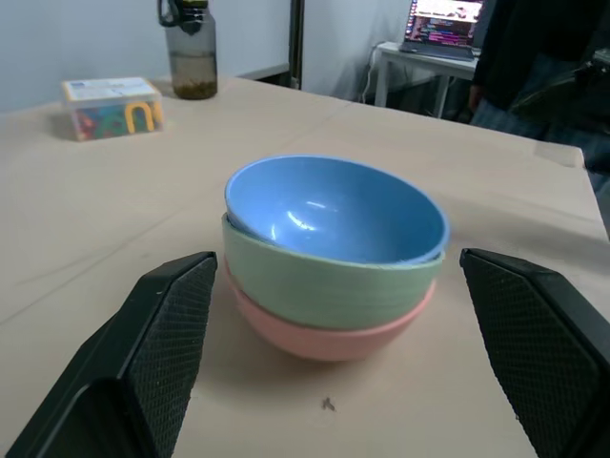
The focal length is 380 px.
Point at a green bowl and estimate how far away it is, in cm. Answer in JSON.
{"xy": [315, 286], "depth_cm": 18.1}
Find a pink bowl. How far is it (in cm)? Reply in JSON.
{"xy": [315, 336], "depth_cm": 19.6}
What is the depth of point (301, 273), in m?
0.18
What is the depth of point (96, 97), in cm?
49.9
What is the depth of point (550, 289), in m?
0.07
